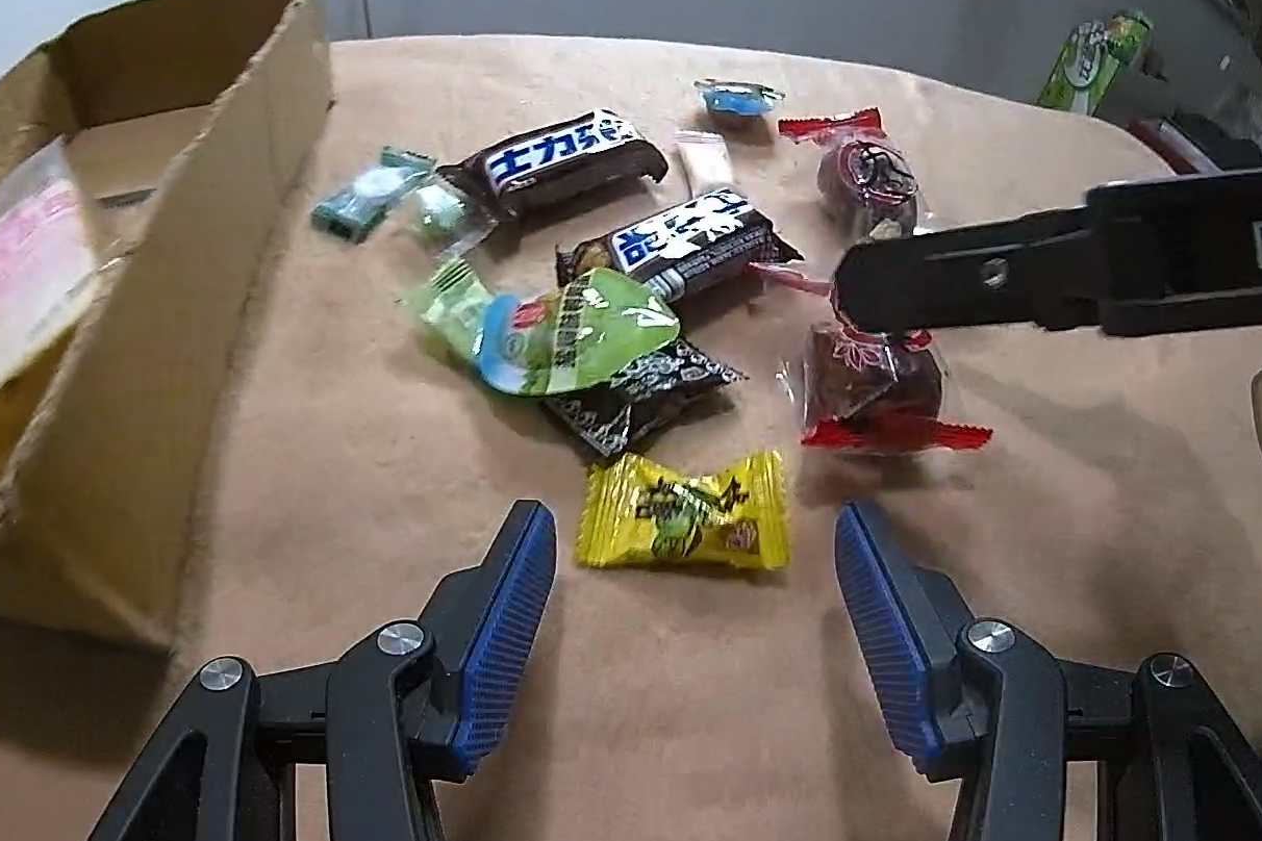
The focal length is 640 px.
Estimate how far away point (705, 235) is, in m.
0.19
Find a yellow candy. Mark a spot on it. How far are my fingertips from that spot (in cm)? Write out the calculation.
Where the fingertips would meet: at (692, 516), depth ≈ 13.1 cm
Yellow candy: at (647, 514), depth ≈ 14.0 cm
Ahead = object depth - fingertip depth = 14.0 - 13.1 = 0.9 cm
Right of the fingertips ≈ -1.0 cm
Down from the fingertips ≈ 0.2 cm
Straight-line distance = √(ahead² + right² + down²) = √(0.9² + (-1.0)² + 0.2²) = 1.4 cm
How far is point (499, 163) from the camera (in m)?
0.20
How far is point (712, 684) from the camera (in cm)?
12.3
